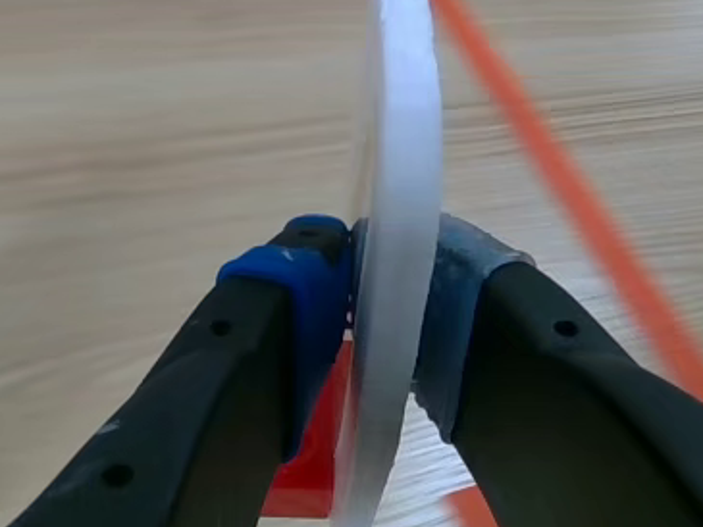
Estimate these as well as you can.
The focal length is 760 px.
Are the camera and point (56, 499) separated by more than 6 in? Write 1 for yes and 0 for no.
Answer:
0
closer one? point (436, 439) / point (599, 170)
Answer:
Point (436, 439) is closer.
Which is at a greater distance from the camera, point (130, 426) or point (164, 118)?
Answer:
That would be point (164, 118).
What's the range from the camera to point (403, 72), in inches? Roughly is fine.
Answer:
Looks like 4 in.
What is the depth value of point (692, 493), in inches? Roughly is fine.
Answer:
About 3 in from the camera.
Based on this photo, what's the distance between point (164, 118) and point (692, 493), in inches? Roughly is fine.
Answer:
The distance is about 12 in.
